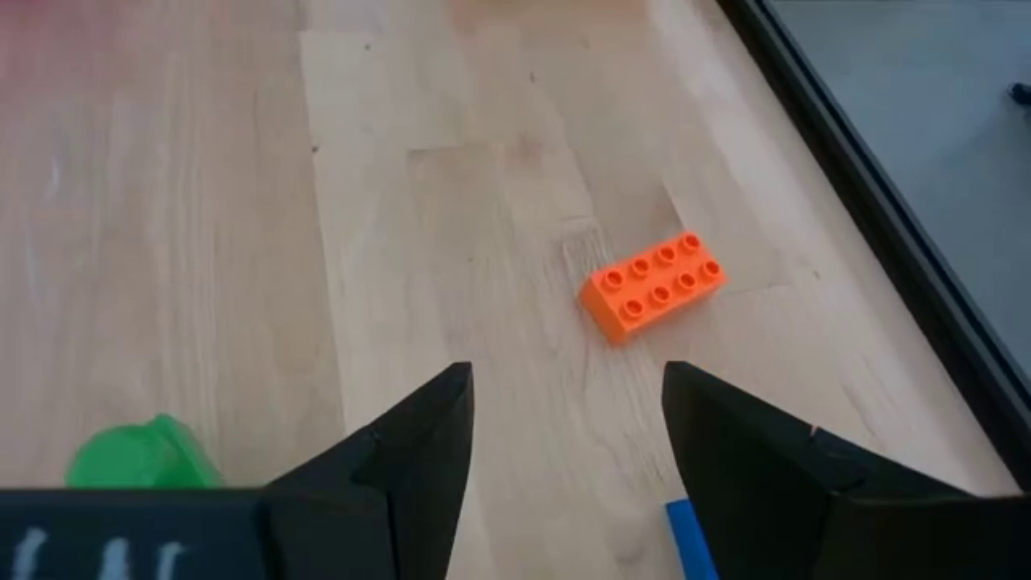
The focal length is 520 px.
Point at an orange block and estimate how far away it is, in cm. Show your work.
Location: (635, 290)
Opposite edges: (634, 255), (668, 314)
Size in the image = √((668 - 634)² + (314 - 255)²) = 68 px
Physical size ≈ 3.1 cm
Distance = focal length × physical size / size in the image = 520 × 3.1 / 68 = 23.7 cm
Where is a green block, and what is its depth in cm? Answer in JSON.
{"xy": [145, 456], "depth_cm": 16.3}
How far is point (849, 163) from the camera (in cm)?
30.4
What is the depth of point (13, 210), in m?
0.224
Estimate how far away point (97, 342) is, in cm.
20.5
